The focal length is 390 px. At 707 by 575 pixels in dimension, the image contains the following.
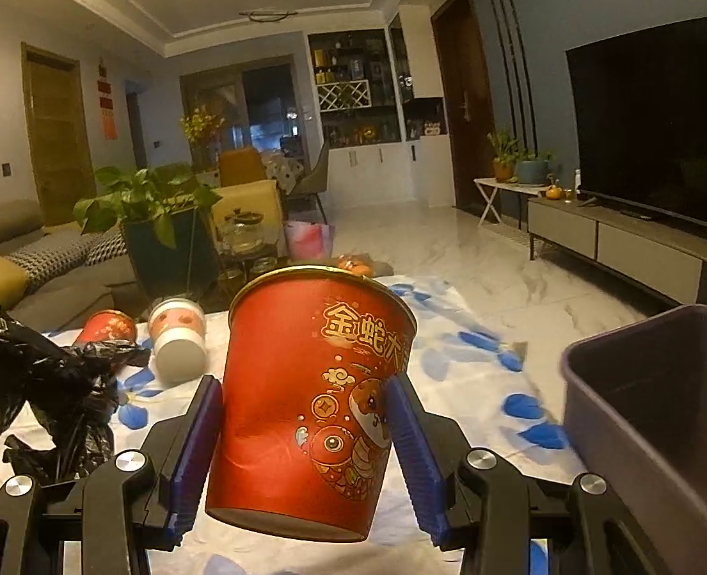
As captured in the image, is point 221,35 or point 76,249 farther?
point 221,35

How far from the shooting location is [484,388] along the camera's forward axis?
0.299 meters

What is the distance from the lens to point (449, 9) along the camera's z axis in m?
3.383

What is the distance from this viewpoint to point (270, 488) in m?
0.090

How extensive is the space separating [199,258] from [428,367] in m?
0.532

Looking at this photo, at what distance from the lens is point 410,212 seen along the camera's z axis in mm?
4286

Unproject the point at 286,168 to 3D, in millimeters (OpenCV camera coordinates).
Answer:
(-599, -1107, 3515)

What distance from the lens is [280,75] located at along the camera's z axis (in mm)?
4573

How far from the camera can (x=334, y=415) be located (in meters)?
0.107

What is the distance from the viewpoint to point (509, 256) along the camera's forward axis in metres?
2.452

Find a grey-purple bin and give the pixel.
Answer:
[690, 421]

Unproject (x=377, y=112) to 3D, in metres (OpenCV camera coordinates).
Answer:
(0.361, -2.266, 4.801)

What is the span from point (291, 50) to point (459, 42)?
221.7 centimetres

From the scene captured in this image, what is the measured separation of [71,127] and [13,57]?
1025 mm

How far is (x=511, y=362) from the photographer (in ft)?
1.181

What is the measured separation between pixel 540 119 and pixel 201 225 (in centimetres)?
270.7

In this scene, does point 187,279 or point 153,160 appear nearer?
point 187,279

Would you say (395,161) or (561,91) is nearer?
(561,91)

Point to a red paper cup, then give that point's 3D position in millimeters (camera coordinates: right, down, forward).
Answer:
[313, 402], at (-11, 32, 107)
